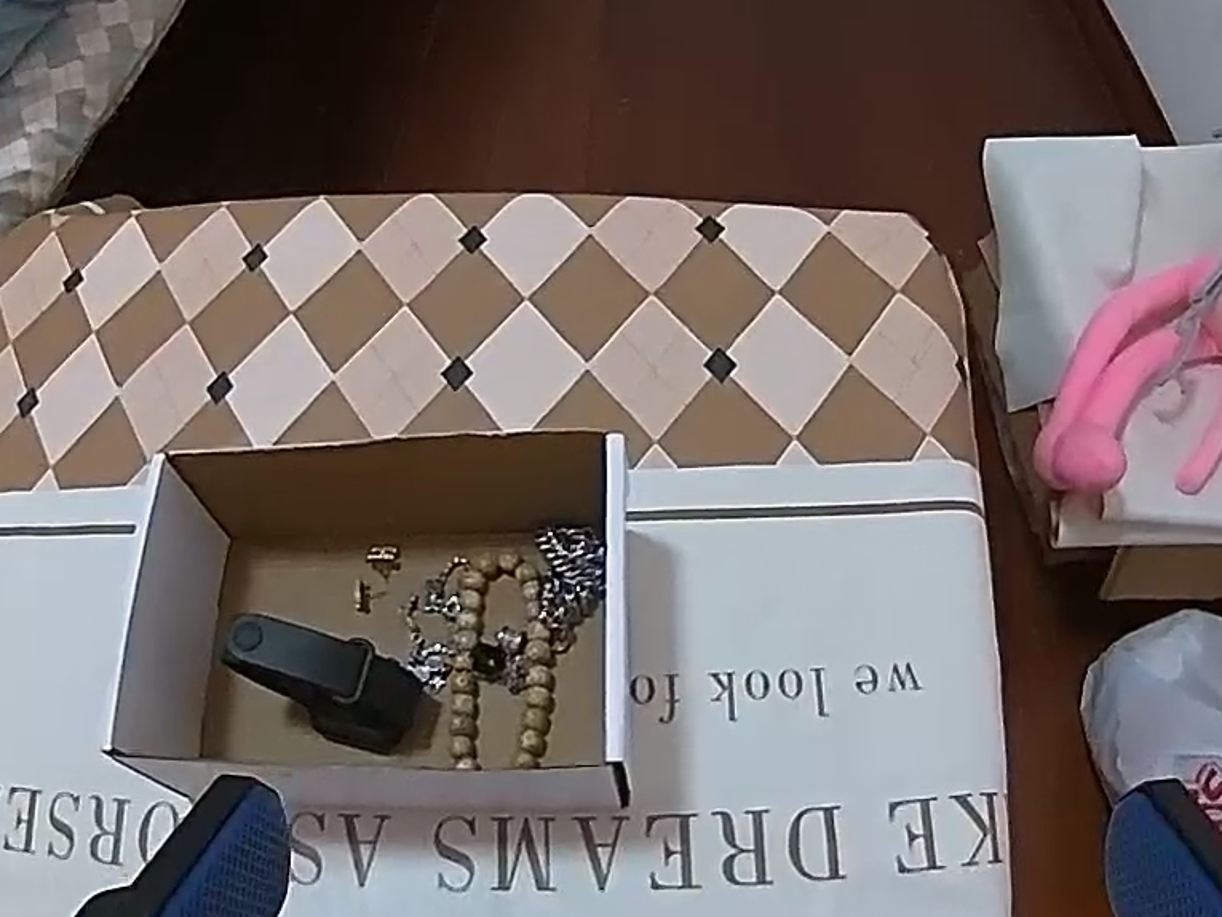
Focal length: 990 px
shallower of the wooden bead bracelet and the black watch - the black watch
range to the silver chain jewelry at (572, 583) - 0.387 m
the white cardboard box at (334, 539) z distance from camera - 0.399 m
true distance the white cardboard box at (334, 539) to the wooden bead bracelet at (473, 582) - 0.067 m
